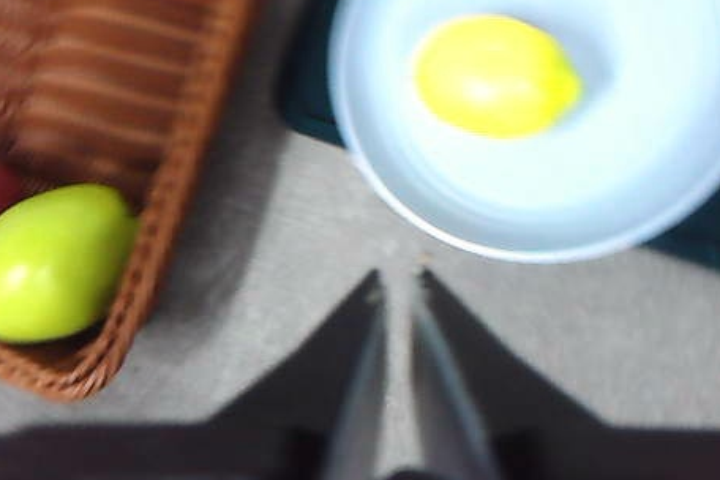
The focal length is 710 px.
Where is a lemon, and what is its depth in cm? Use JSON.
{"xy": [493, 76], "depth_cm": 30.8}
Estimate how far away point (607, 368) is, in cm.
32.4
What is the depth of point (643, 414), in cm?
31.5
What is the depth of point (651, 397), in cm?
31.5
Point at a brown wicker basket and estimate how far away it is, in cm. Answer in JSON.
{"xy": [79, 60], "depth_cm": 43.9}
